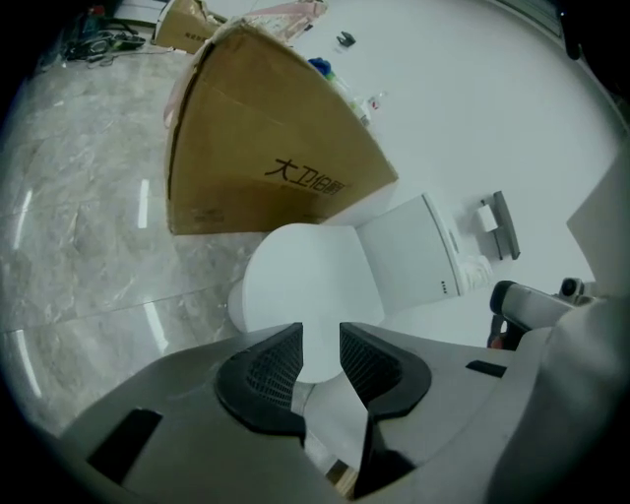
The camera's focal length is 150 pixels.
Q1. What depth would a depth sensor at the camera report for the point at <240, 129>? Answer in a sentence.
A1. The distance between the lens and the point at <240, 129> is 21.6 cm.

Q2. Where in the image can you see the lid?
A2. <304, 285>

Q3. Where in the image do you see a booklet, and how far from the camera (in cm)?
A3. This image doesn't seem to have a booklet in it.

